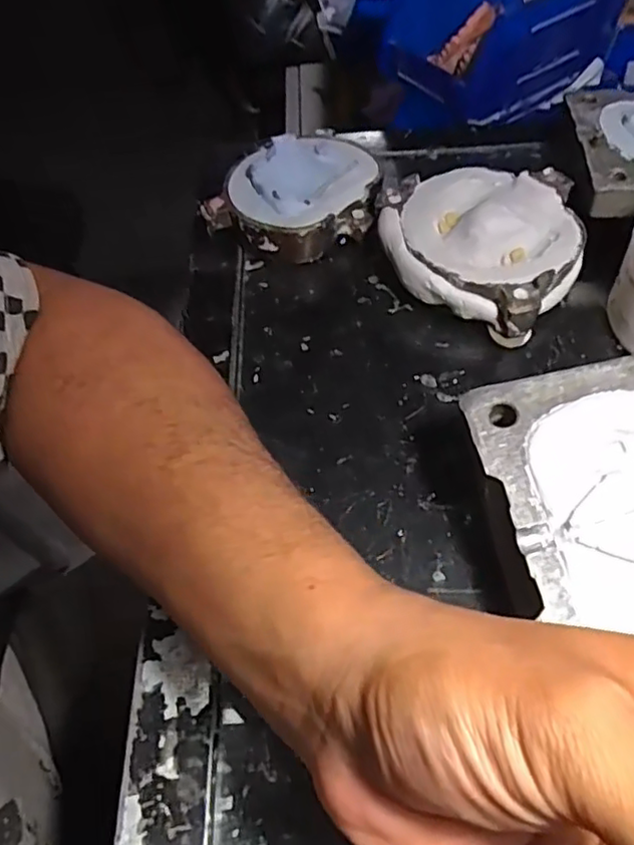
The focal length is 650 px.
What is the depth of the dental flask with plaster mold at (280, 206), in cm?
40.7
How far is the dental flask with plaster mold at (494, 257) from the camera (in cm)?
36.8
